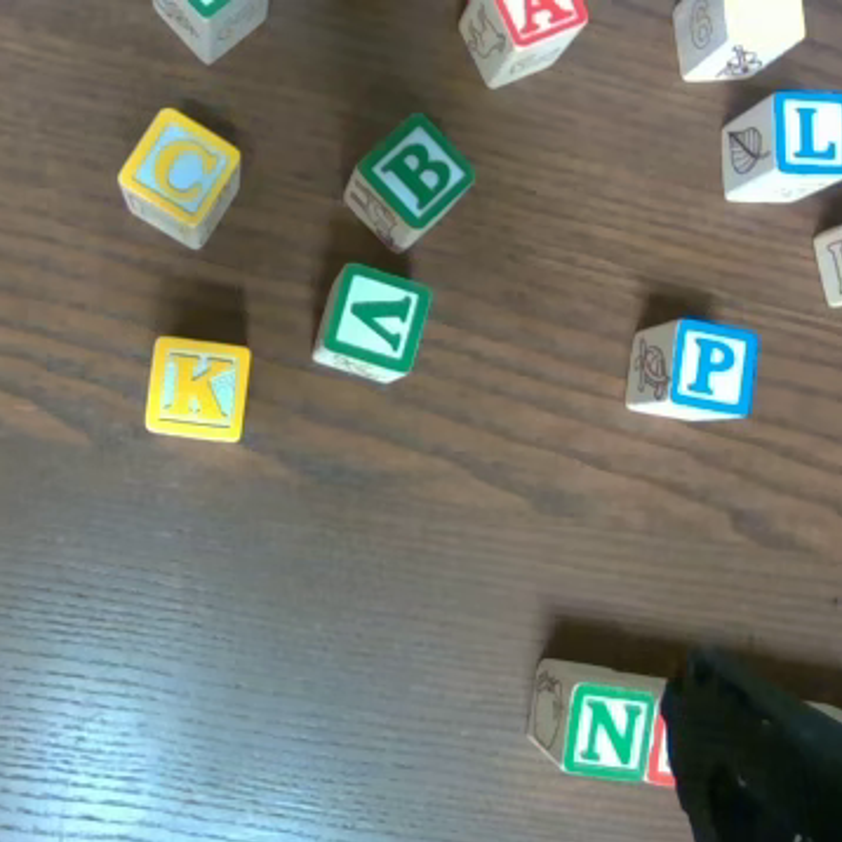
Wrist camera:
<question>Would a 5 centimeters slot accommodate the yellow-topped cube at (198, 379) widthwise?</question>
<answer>Yes.</answer>
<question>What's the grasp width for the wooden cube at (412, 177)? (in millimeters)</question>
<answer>Approximately 38 millimeters.</answer>
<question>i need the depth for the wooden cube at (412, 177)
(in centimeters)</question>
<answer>I'd say 25.2 centimeters.</answer>
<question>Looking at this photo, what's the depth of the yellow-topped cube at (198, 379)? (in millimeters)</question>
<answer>Depth: 241 millimeters.</answer>
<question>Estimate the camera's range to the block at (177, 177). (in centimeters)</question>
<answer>24.3 centimeters from the camera.</answer>
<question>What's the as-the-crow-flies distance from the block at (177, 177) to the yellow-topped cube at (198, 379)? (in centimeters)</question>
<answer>Straight line: 6.5 centimeters.</answer>
